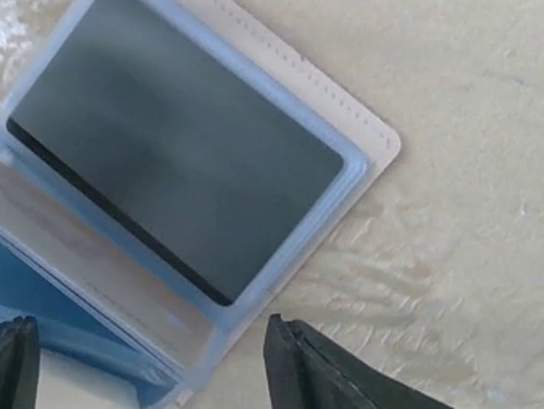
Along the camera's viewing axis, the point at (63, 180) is 21cm out.
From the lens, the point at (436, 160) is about 21cm away.
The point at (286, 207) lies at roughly 21cm from the camera.
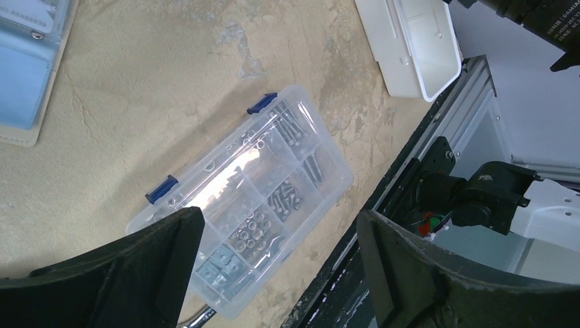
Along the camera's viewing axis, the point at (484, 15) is 50cm out.
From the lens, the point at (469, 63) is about 57cm away.
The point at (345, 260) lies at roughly 42cm from the camera.
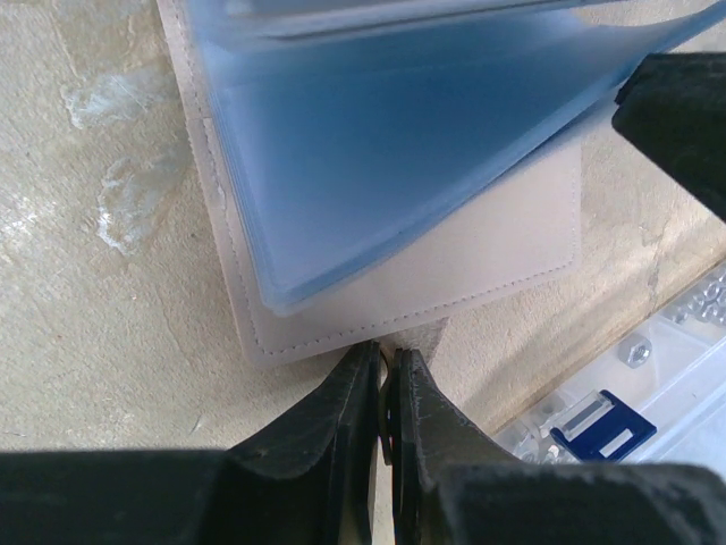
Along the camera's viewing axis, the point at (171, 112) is 11cm out.
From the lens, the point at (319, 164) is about 12cm away.
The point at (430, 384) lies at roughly 11cm from the camera.
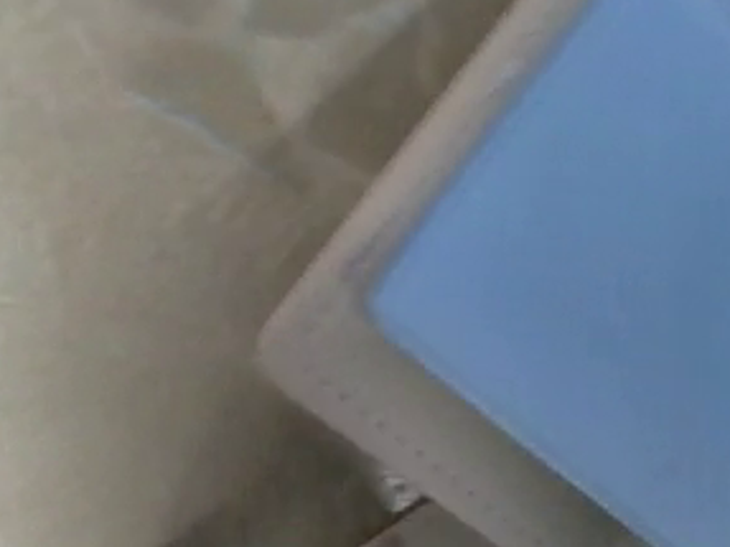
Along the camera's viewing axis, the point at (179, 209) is 13cm out.
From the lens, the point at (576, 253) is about 13cm away.
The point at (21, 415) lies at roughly 14cm from the camera.
